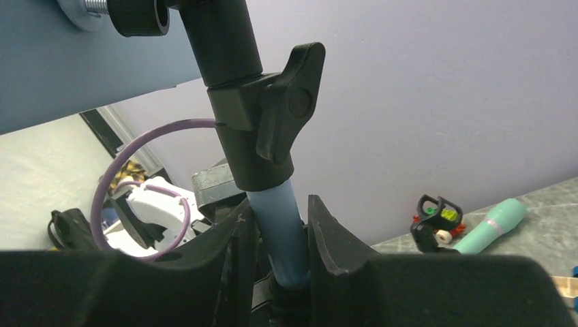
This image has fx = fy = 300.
Q1. Compute the depth of the black clamp knob @ (290, 95) in camera coordinates. Report lengths in cm. Roughly is fine. Use a full sentence.
A1. From where the picture was taken, the black clamp knob @ (290, 95) is about 10 centimeters away.

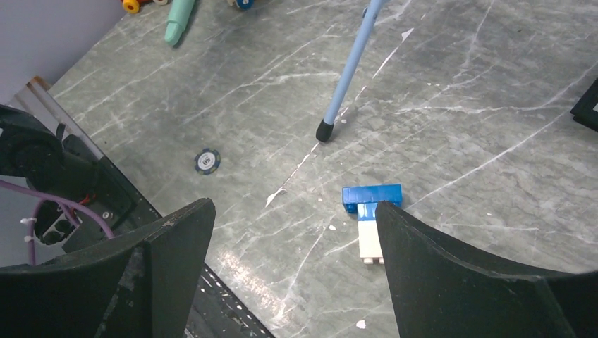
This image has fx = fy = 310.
Q2. Compute the depth of the poker chip @ (208, 158) in camera coordinates. Report lengths in cm. Roughly is fine. Use a full sentence.
A2. From where the picture was taken, the poker chip @ (208, 158) is about 44 centimeters away.

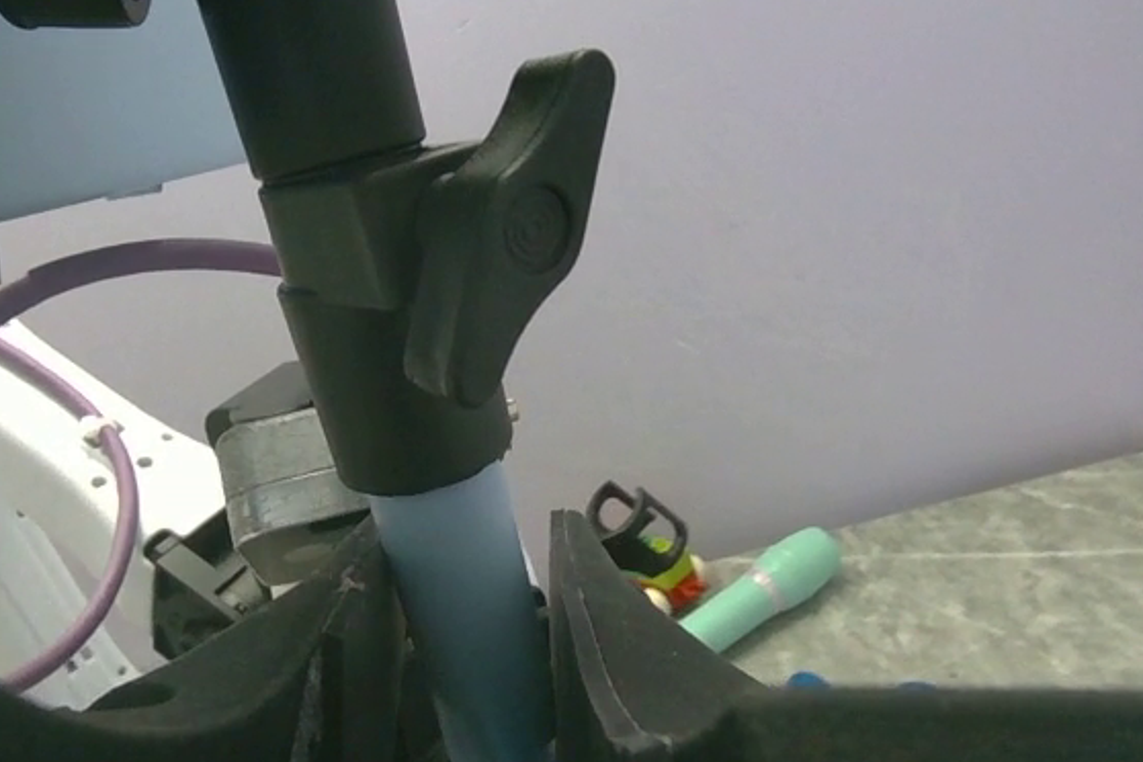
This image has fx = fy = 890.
Q3. Compute the depth of the black clamp knob @ (502, 209) in camera coordinates. Report lengths in cm. Roughly is fine. Use a full sentence.
A3. From where the picture was taken, the black clamp knob @ (502, 209) is about 10 centimeters away.

